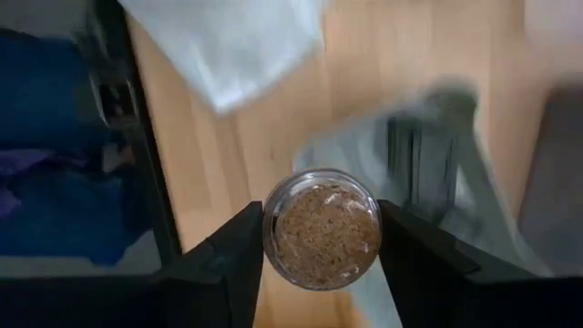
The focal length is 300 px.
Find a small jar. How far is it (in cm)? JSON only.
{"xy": [322, 229], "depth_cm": 8.8}
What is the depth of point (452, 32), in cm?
25.6
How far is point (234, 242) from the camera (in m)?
0.072
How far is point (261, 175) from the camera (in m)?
0.313
